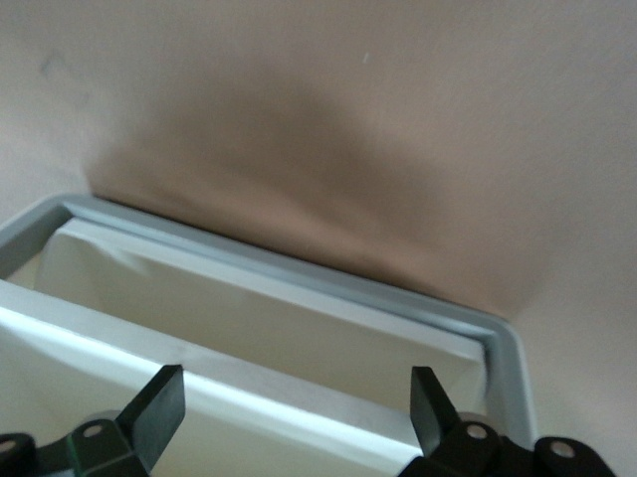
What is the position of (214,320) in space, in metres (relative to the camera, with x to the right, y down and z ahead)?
(-0.068, 0.049, 0.244)

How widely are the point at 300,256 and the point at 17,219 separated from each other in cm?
15.7

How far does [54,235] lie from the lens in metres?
0.217

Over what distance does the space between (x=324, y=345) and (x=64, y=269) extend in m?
0.164

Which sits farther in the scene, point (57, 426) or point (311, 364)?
point (57, 426)

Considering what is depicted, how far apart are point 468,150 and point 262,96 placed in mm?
90

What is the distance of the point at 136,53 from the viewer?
6.69 inches

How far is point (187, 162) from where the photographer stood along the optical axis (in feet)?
0.666

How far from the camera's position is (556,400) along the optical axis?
244 millimetres

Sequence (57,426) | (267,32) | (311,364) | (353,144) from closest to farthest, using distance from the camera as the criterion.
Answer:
(267,32)
(353,144)
(311,364)
(57,426)

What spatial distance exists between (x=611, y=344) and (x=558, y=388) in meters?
0.050

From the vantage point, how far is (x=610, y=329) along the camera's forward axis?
0.194m

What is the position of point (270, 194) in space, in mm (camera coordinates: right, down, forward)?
(-27, -25, 201)

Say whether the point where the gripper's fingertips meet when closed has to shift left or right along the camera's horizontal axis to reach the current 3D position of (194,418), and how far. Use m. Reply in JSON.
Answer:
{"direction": "left", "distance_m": 0.050}

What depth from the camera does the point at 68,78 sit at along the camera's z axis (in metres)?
0.189

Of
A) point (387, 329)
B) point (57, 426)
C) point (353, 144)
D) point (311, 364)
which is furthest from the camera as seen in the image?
point (57, 426)

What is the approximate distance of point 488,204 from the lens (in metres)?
0.169

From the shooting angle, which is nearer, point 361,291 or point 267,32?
point 267,32

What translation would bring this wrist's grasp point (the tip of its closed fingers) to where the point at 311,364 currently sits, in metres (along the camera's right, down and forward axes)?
(0.004, 0.015, 0.081)

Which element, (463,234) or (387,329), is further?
(387,329)

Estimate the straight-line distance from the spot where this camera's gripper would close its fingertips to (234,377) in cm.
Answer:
2.9

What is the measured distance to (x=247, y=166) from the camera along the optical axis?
0.634 feet

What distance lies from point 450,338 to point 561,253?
0.229 feet

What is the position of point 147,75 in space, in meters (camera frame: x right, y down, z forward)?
(-0.080, -0.077, 0.175)

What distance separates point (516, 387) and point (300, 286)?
11.9cm

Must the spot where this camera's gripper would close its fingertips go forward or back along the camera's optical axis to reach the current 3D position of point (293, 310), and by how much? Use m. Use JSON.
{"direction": "forward", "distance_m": 0.052}

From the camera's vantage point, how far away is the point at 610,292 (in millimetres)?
180
